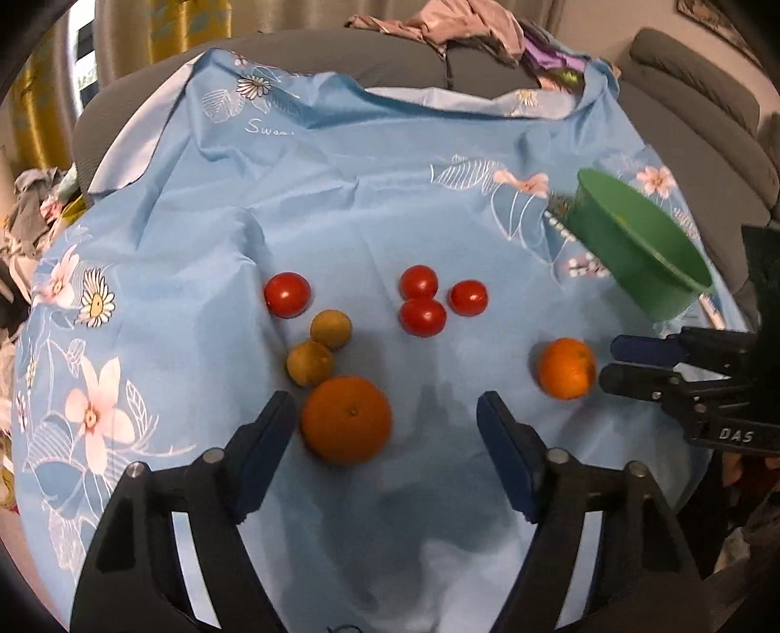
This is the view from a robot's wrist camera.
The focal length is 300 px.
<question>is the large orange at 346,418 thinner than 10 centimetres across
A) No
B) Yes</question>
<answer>B)</answer>
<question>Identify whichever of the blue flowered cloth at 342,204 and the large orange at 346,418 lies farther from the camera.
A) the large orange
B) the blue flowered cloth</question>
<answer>B)</answer>
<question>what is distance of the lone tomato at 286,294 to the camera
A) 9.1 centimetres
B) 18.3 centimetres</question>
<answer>B)</answer>
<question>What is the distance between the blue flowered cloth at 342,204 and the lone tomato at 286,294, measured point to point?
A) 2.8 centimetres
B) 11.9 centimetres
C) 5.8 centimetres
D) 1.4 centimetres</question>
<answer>B)</answer>
